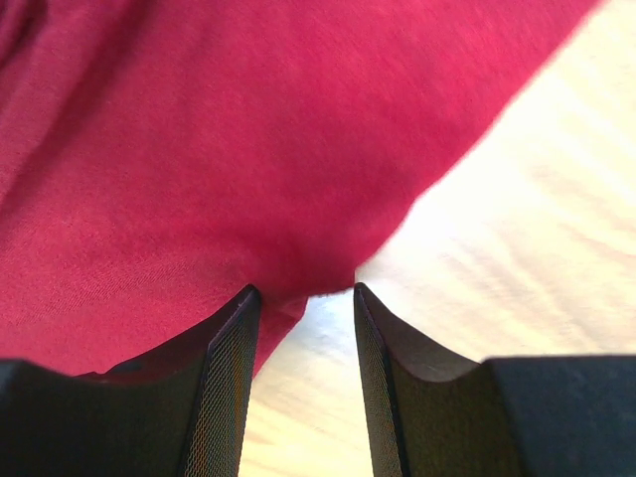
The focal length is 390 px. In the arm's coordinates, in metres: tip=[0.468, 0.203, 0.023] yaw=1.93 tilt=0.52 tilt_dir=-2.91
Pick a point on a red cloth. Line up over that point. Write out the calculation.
Red cloth: at (200, 148)
Going straight down, the gripper lands at: (304, 290)
Gap right in the image: about -0.034 m
Gap up in the image: about 0.054 m
Image right, in the arm's axes = (cos(yaw), sin(yaw)) = (cos(1.93), sin(1.93)) = (-0.352, 0.936)
Image up, in the arm's axes = (-sin(yaw), cos(yaw)) = (-0.936, -0.352)
Move = gap right * image right + gap up * image up = -0.034 * (-0.352, 0.936) + 0.054 * (-0.936, -0.352) = (-0.039, -0.051) m
Goal = tip + move = (0.468, 0.203) + (-0.039, -0.051) = (0.429, 0.152) m
Length of the move = sqrt((-0.039)^2 + (-0.051)^2) = 0.064 m
Lined up already (within 0.02 m)? 0.064 >= 0.02, so no
